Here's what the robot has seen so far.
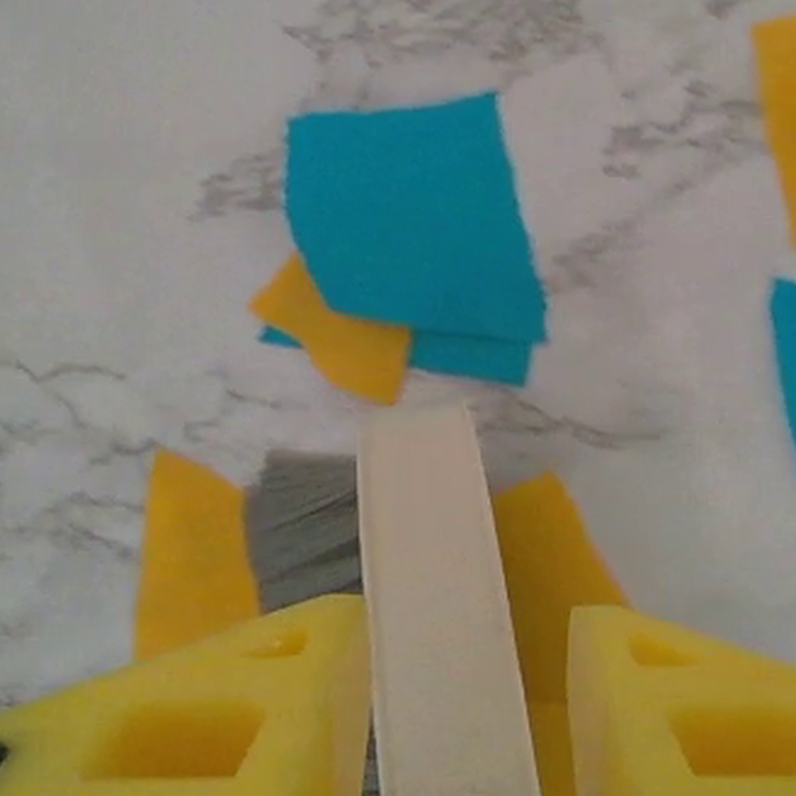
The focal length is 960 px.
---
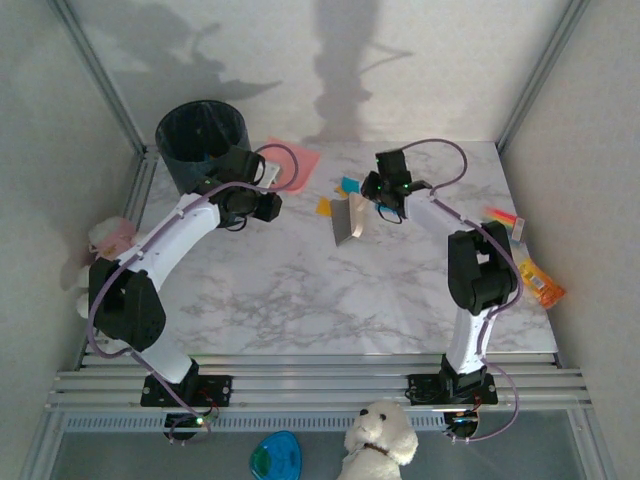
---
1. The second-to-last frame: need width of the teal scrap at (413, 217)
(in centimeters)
Roughly 6 cm
